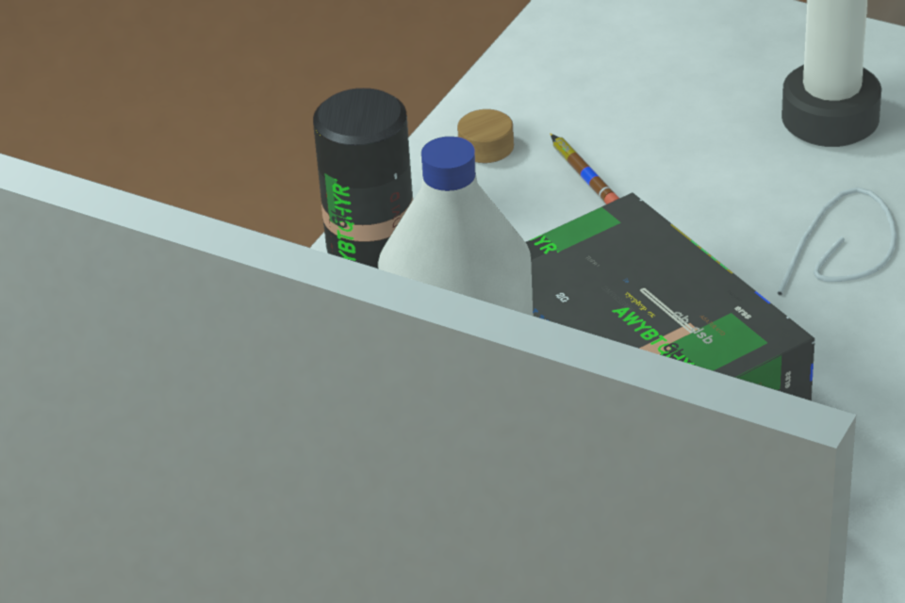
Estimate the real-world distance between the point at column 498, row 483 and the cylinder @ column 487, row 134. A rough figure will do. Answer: 0.9 m
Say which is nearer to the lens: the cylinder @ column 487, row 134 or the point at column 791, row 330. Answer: the point at column 791, row 330
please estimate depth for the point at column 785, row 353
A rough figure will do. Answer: 1.6 m
